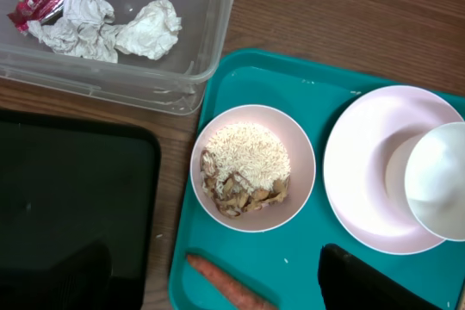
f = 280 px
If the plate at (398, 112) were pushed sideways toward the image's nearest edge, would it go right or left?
right
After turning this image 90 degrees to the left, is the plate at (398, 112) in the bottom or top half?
top
